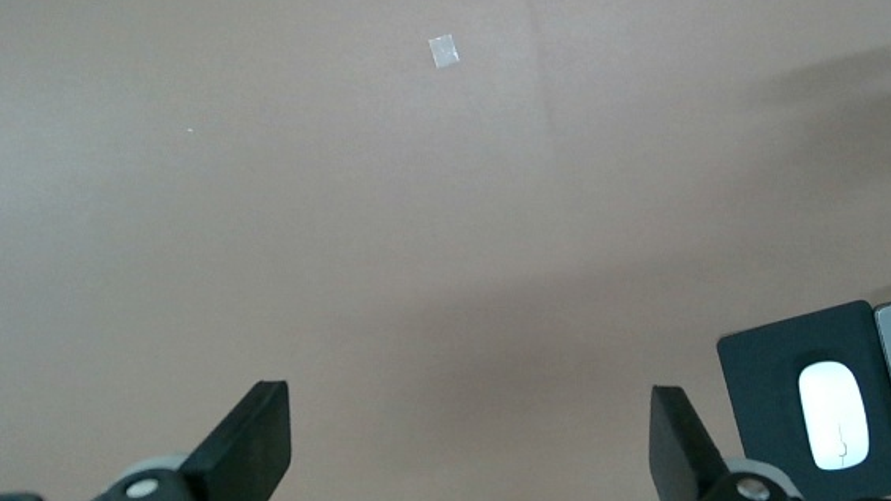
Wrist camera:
Tip to tip, the white mouse measures about 112mm.
The white mouse has a width of 60mm.
From the lens, the white mouse is about 618mm away.
